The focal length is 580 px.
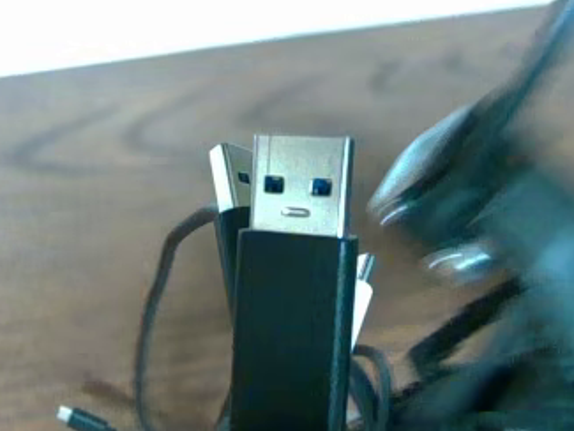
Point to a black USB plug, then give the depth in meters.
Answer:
(299, 195), 0.086 meters

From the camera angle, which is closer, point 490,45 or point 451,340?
point 451,340

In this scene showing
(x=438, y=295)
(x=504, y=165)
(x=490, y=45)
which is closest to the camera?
(x=504, y=165)

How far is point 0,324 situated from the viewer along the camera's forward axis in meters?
0.388

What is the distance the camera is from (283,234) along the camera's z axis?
0.084 meters

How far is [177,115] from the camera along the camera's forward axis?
0.519 meters

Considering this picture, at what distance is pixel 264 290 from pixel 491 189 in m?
0.099

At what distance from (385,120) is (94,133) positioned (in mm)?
265

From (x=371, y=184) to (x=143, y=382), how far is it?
25.1cm

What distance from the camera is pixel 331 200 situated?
0.279 feet

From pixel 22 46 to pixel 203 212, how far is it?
0.225 meters

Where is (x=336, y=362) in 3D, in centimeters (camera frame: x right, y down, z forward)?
(0.7, 2.2, 8.3)

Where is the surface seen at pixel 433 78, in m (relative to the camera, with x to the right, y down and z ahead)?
(0.149, -0.138, 0.592)

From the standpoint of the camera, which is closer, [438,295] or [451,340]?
[451,340]

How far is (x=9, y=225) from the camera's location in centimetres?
43.4

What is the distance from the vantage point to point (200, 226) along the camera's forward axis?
45.5cm

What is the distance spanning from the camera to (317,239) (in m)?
0.083

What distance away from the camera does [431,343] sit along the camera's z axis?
0.256 metres
